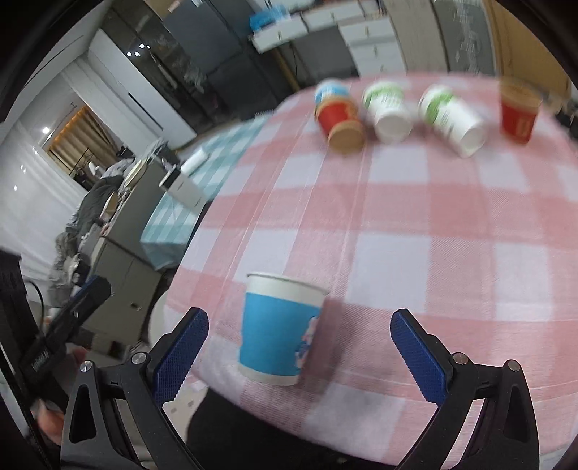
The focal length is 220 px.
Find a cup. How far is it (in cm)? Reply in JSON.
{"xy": [281, 312], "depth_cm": 15.8}
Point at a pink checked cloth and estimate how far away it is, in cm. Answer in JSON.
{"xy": [472, 243], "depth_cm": 16.7}
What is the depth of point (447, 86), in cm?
29.5
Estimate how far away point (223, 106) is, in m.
1.883
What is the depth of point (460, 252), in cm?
17.1
